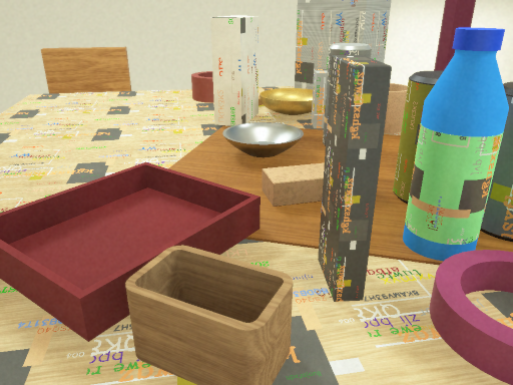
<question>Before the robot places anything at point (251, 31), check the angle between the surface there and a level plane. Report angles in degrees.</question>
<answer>90°.</answer>
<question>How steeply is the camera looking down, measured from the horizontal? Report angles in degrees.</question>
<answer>24°.</answer>
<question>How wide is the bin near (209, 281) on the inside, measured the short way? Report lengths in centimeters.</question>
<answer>4.1 cm.</answer>
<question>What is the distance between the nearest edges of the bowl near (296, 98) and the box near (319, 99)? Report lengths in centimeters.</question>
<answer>2.0 cm.</answer>
